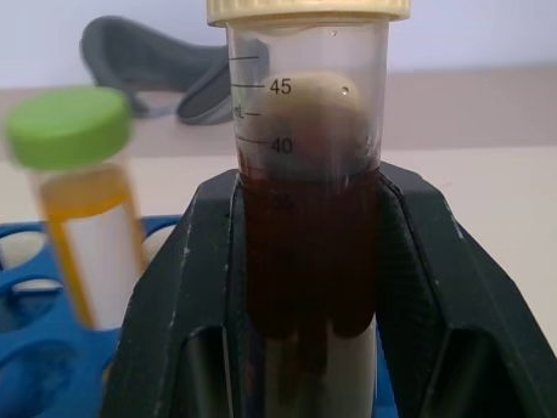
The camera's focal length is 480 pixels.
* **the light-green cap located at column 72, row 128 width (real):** 3.5 centimetres
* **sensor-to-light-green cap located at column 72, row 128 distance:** 13.2 centimetres
